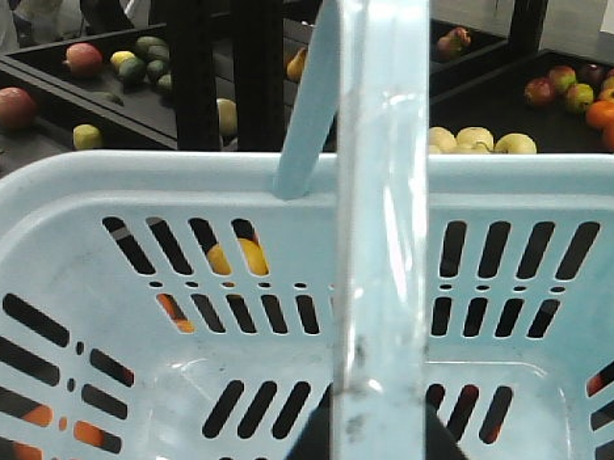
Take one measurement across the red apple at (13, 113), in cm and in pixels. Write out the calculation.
Physical size ≈ 8.2 cm
Opposite edges: (13, 88), (13, 129)
Size in the image = 129 − 88 = 41 px
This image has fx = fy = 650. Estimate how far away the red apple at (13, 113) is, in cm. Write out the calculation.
Depth = focal length × physical size ÷ size in the image = 650 × 8.2 ÷ 41 = 130.0 cm
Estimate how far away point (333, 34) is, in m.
0.143
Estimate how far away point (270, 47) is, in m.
1.054
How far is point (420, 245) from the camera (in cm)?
9.9
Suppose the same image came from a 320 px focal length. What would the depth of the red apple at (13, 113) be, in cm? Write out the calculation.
Depth = focal length × physical size ÷ size in the image = 320 × 8.2 ÷ 41 = 64.0 cm
